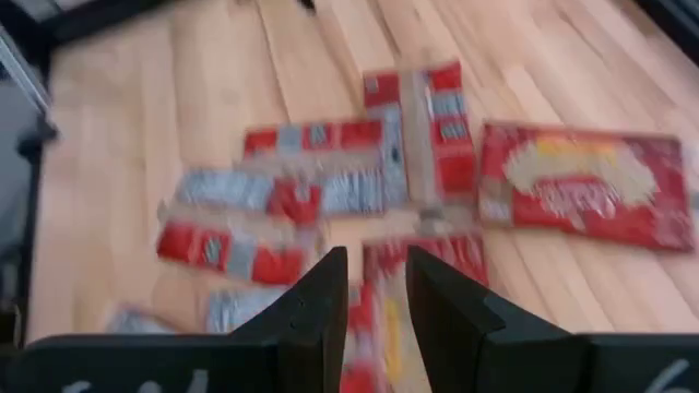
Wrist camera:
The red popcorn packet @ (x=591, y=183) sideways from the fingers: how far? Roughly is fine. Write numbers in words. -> twenty centimetres to the right
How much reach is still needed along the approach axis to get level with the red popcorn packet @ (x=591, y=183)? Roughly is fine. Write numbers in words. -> nineteen centimetres
